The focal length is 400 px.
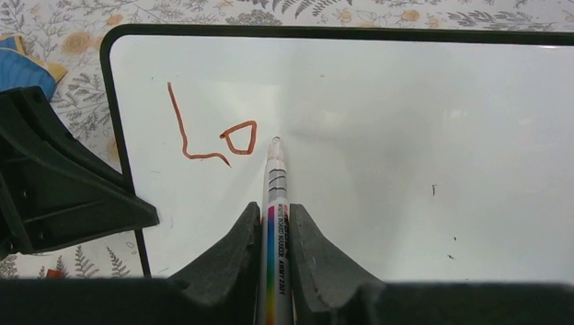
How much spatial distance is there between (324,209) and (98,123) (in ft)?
1.004

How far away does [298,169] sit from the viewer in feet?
0.769

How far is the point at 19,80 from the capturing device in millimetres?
439

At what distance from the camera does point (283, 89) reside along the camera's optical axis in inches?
8.48

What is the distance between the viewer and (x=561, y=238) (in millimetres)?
227

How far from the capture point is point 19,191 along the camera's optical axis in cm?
23.9

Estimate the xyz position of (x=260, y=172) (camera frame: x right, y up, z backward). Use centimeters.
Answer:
(-1.6, -0.6, -23.9)

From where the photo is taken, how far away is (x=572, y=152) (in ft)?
0.680

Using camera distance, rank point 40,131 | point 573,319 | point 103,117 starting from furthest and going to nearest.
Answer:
point 103,117 > point 40,131 > point 573,319

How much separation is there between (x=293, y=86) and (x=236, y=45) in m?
0.037

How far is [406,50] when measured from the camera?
0.198 m

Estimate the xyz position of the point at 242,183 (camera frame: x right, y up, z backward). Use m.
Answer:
(-0.028, -0.013, -0.245)

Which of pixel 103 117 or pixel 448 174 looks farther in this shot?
pixel 103 117

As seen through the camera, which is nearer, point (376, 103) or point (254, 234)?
point (254, 234)

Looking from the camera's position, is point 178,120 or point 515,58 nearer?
point 515,58

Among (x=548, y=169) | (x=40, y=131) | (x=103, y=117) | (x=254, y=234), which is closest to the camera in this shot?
(x=254, y=234)

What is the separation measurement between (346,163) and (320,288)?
0.160 meters

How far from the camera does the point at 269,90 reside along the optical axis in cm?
21.7

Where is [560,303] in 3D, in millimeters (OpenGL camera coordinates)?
(23, -12, -33)

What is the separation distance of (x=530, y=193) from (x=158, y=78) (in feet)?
0.710

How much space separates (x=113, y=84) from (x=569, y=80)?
0.241 meters

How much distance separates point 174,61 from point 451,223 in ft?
0.604

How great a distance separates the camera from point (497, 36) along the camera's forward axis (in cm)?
19.0
